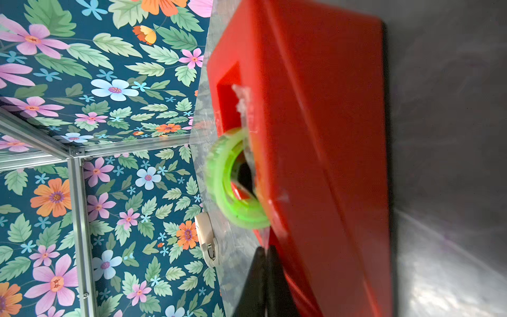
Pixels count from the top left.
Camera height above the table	3.7 in
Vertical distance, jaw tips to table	2.3 in
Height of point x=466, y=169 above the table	0.0 in
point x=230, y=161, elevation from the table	2.9 in
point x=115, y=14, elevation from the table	5.1 in
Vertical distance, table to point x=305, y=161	2.1 in
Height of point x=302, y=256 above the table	2.3 in
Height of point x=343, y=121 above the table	1.3 in
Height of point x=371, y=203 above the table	0.7 in
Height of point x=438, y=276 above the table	0.0 in
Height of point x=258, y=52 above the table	2.6 in
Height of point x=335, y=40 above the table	1.4 in
